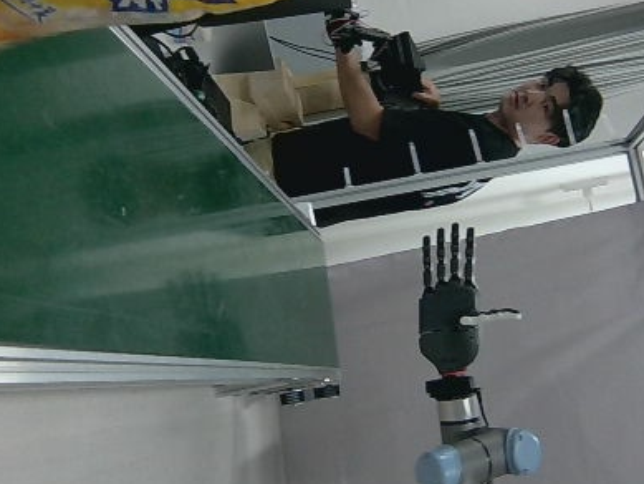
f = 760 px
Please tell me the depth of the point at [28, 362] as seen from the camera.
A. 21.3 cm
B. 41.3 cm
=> B.
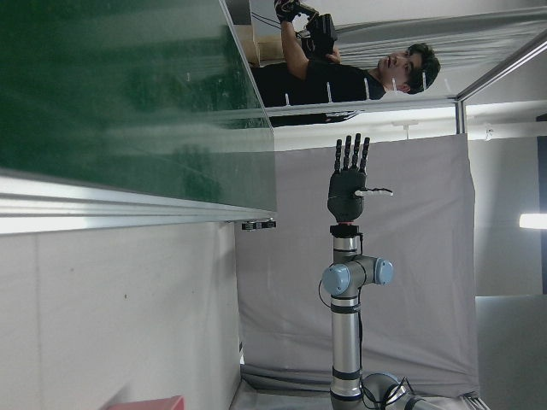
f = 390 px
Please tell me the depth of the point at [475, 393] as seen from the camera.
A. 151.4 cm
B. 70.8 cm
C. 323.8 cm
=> A.
